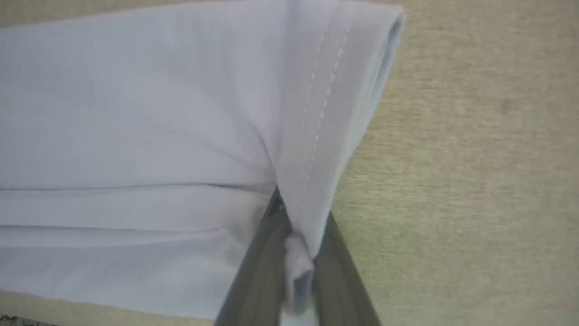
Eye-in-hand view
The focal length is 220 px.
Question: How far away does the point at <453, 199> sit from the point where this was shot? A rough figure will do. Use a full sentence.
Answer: The point at <453, 199> lies at roughly 0.10 metres from the camera.

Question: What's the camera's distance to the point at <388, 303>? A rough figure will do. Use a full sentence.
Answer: The distance between the lens and the point at <388, 303> is 0.11 metres.

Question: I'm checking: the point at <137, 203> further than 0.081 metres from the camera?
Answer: yes

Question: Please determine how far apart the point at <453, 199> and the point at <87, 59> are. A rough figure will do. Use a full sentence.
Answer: The vector from the point at <453, 199> to the point at <87, 59> has a length of 0.18 metres.

